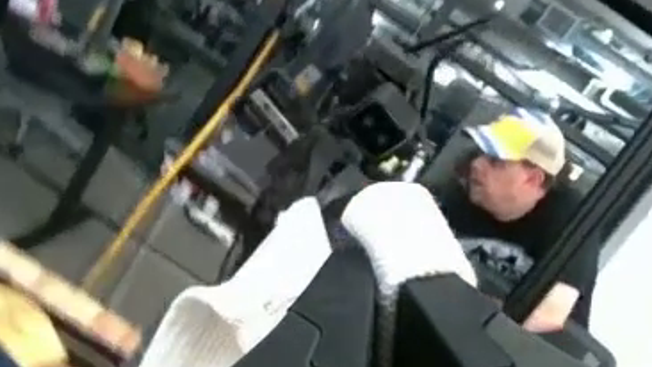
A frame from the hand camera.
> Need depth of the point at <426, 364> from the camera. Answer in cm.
7.6
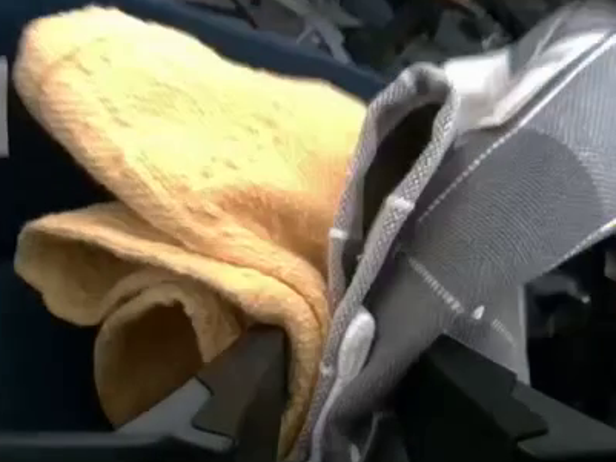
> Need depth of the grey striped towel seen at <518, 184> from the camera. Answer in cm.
8.9
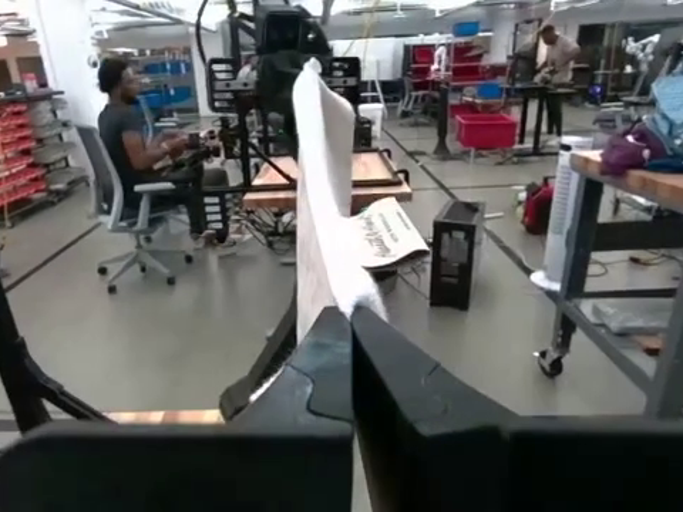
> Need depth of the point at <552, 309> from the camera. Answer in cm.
273.6
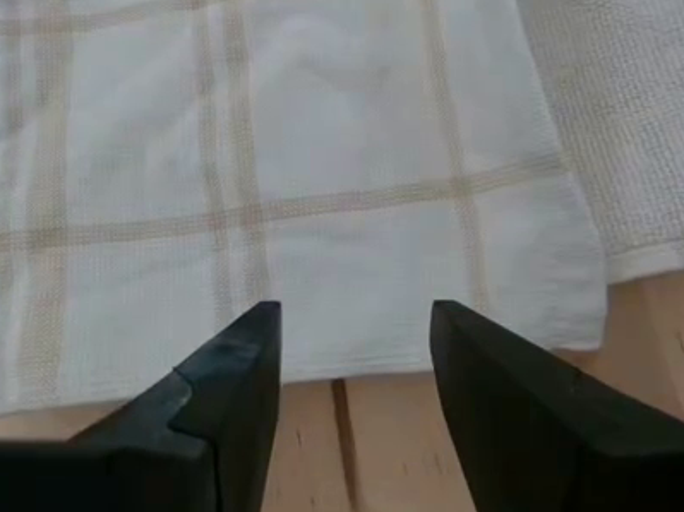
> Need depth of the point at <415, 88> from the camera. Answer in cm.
18.4
